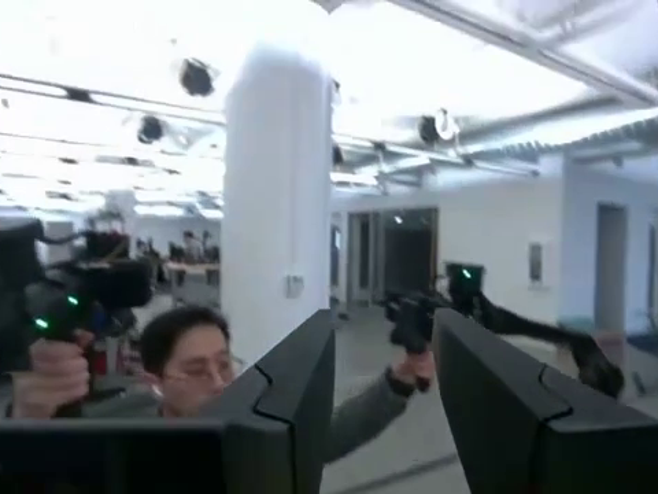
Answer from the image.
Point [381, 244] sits 5.38 meters from the camera.
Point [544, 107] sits 4.42 meters from the camera.
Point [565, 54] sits 3.00 meters from the camera.
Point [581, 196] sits 4.77 meters from the camera.
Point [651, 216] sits 4.77 meters from the camera.
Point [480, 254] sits 5.13 meters from the camera.
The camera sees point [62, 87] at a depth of 2.97 meters.
